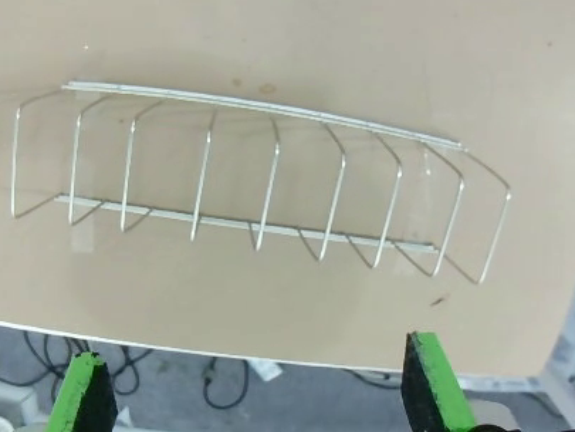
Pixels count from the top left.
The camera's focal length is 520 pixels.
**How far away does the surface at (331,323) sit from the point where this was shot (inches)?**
16.6

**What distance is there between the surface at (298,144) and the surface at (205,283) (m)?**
0.133

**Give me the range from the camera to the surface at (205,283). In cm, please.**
40.6

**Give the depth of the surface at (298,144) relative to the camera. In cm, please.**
38.0

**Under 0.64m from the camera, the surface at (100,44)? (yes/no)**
yes

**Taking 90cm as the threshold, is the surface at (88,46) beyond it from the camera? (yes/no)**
no

